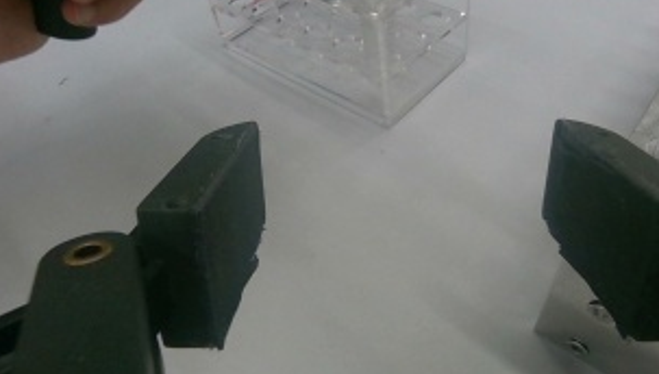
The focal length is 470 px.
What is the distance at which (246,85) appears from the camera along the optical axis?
30.9 centimetres

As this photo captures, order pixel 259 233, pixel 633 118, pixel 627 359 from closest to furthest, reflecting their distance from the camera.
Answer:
pixel 259 233 → pixel 627 359 → pixel 633 118

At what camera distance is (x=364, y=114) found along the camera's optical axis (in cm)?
27.6

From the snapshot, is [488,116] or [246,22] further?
[246,22]

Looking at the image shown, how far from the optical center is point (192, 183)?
0.259 feet

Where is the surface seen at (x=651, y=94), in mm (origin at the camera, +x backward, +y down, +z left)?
(-252, -53, -185)

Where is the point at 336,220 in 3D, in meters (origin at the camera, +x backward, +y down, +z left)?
(-0.230, 0.016, -0.004)

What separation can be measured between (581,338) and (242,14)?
10.48 inches

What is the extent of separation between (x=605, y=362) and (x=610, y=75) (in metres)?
0.182

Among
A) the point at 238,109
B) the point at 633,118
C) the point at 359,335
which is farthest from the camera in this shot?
the point at 238,109

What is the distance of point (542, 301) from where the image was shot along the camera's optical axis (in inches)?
7.43

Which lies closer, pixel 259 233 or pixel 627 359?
pixel 259 233

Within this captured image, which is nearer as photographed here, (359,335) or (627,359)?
(627,359)

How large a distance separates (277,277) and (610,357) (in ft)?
0.440

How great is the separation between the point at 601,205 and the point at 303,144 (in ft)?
0.656

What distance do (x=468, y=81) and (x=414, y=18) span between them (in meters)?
0.051

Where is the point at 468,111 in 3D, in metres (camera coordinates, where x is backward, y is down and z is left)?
(-0.264, -0.043, -0.080)

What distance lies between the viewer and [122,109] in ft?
1.017

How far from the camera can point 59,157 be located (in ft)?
0.946

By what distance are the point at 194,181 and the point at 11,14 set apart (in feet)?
0.585

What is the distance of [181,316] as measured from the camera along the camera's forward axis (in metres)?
0.078

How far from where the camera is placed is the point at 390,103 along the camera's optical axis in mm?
259

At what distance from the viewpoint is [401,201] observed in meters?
0.232
